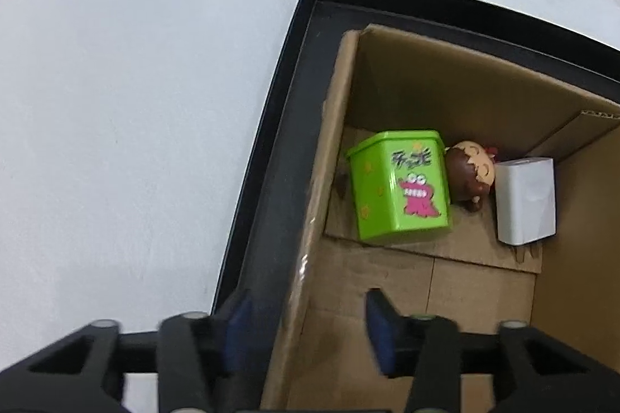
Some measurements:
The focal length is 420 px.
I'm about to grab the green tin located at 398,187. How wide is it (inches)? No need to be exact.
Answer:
2 inches
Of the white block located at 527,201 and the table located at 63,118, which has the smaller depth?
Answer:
the white block
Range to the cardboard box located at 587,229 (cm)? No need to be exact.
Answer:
19 centimetres
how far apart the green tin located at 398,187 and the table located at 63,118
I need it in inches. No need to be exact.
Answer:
10 inches
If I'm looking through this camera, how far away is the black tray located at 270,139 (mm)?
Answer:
260 millimetres
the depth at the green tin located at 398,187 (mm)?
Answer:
196 millimetres
